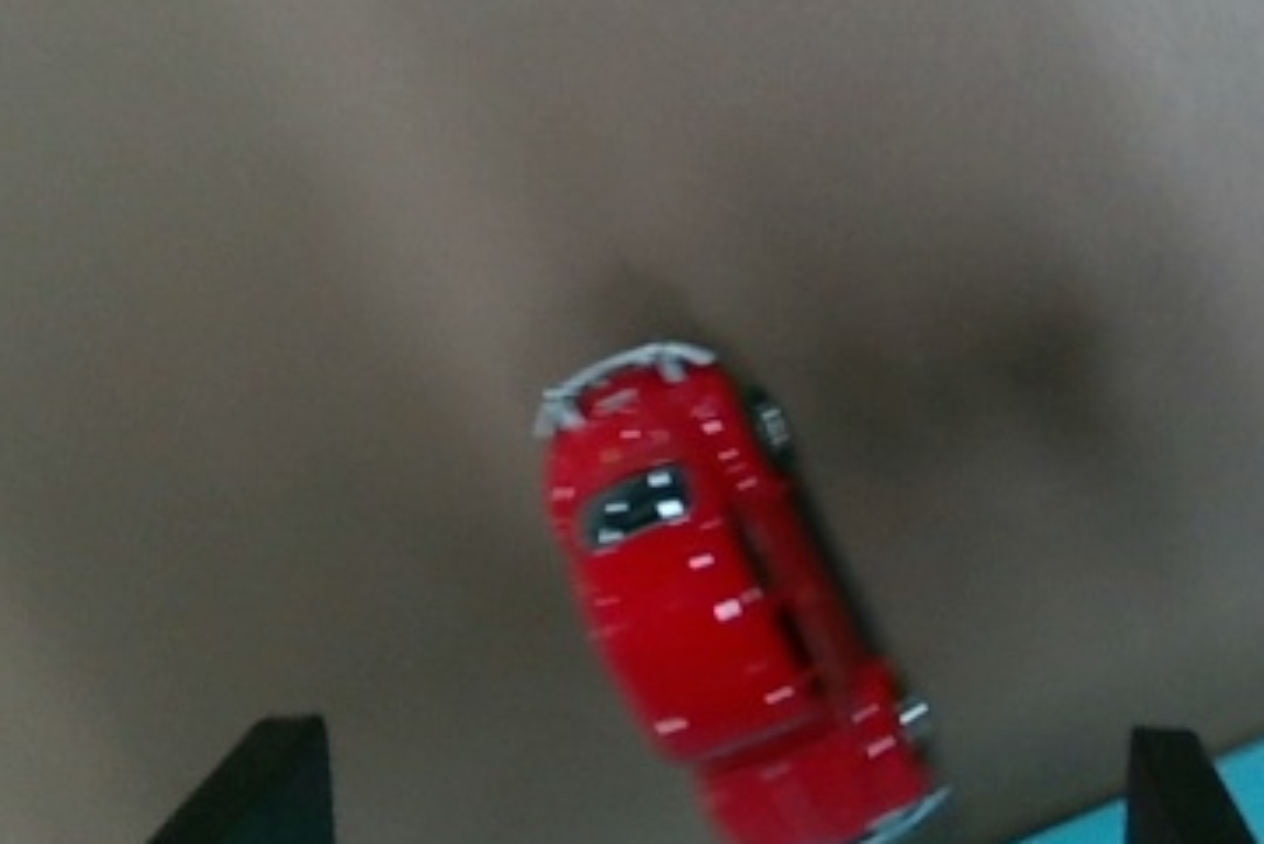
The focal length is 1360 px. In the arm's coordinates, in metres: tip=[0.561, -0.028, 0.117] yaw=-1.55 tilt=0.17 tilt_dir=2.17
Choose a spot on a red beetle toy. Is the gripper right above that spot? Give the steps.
Red beetle toy: at (726, 611)
Spot straight below the gripper: (851, 445)
Offset right in the image ~ -0.018 m
Offset up in the image ~ -0.019 m
Image right, in the arm's axes = (cos(yaw), sin(yaw)) = (cos(-1.55), sin(-1.55)) = (0.021, -1.000)
Image up, in the arm's axes = (-sin(yaw), cos(yaw)) = (1.000, 0.021)
Move = offset right * image right + offset up * image up = -0.018 * (0.021, -1.000) + (-0.019) * (1.000, 0.021) = (-0.019, 0.018) m
Goal = tip + move = (0.561, -0.028) + (-0.019, 0.018) = (0.542, -0.010) m
Distance to move = sqrt((-0.019)**2 + 0.018**2) = 0.026 m
Lined up (within 0.02 m)? 0.026 >= 0.02, so no
